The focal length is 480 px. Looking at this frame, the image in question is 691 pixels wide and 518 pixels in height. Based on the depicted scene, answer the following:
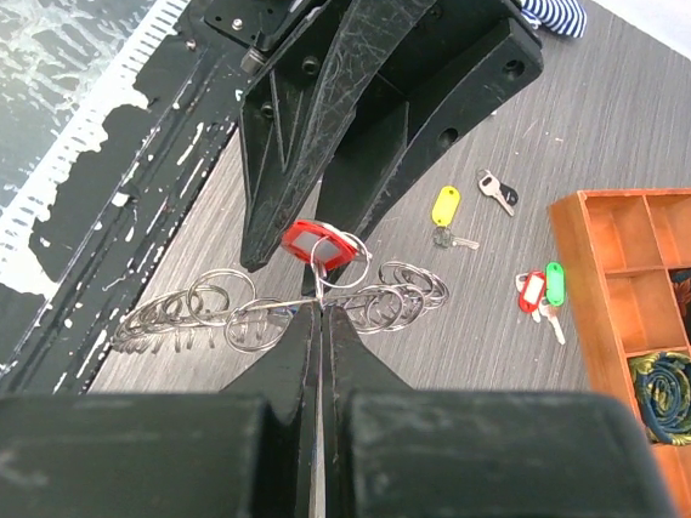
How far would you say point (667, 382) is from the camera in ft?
1.591

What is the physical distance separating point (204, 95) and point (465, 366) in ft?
1.216

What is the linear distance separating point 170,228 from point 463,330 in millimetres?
298

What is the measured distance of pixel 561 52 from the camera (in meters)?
0.623

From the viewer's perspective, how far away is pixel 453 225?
50.9 centimetres

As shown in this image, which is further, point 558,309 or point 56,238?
point 558,309

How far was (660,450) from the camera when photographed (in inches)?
19.94

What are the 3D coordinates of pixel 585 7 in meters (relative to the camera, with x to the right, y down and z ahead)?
(0.329, -0.345, 0.659)

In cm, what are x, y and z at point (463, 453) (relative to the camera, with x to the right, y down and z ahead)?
(0.8, 1.3, 3.2)

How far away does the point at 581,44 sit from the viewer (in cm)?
63.6

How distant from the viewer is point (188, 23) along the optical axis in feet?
1.561

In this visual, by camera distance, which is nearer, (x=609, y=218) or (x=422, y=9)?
(x=422, y=9)

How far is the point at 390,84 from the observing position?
7.58 inches

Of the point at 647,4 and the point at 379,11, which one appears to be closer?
the point at 379,11

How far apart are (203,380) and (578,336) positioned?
388 millimetres

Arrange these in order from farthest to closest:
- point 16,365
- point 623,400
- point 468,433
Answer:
point 623,400
point 16,365
point 468,433

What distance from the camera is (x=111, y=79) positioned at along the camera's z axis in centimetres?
43.9

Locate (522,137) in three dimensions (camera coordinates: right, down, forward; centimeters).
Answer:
(20.8, -14.3, 56.7)

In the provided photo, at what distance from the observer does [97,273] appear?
1.297 ft

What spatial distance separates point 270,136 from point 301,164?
0.143 feet

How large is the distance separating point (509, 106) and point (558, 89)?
84 mm

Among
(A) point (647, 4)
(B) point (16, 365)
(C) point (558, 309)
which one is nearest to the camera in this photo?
(B) point (16, 365)

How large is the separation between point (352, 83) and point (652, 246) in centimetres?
49.4
